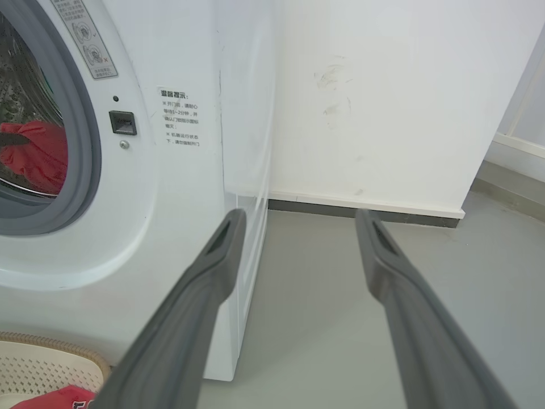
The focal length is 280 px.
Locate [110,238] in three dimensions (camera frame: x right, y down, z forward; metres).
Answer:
(-0.203, 0.042, 0.368)

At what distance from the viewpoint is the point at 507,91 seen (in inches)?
28.55

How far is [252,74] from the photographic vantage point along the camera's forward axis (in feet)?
1.214

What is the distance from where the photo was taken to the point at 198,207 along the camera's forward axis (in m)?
0.301

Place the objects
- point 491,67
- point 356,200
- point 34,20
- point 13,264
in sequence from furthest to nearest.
point 356,200 → point 491,67 → point 13,264 → point 34,20

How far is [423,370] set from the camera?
5.8 cm

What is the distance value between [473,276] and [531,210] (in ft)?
1.965

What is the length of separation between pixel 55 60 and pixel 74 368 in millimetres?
441

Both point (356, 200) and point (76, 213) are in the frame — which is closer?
point (76, 213)

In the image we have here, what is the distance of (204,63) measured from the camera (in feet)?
0.733

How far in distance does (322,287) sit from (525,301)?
562mm

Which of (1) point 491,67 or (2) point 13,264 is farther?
(1) point 491,67

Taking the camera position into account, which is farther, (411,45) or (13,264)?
(411,45)

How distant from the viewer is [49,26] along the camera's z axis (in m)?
0.243

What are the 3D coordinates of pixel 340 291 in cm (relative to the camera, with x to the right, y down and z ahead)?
(17.8, 22.5, 71.9)

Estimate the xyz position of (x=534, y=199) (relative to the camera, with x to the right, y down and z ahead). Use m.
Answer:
(1.104, -0.022, 1.069)

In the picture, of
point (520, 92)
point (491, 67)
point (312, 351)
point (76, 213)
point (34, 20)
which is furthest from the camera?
point (520, 92)

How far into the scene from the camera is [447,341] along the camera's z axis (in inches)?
2.32

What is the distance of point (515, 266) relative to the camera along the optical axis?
81.0cm

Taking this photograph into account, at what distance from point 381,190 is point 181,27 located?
0.848 metres

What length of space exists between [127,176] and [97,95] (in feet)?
0.276

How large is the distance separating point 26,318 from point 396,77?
95.6 centimetres

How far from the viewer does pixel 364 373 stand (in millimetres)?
545
